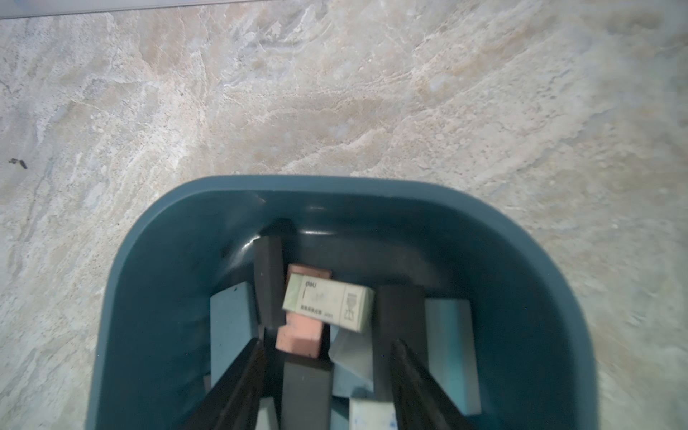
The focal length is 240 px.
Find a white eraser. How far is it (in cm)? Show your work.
Position in the image: (335, 302)
Opposite edges: (286, 290), (371, 311)
Size in pixels = √((371 − 286)² + (311 − 290)²) = 88 px
True size ≈ 4.3 cm
Distance = focal length × true size ÷ size in pixels = 240 × 4.3 ÷ 88 = 11.7 cm
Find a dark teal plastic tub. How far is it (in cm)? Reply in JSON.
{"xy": [388, 232], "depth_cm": 13.0}
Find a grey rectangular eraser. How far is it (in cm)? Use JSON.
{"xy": [268, 264], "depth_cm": 12.9}
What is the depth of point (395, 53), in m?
0.149
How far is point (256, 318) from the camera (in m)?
0.134
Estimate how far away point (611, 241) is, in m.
0.119
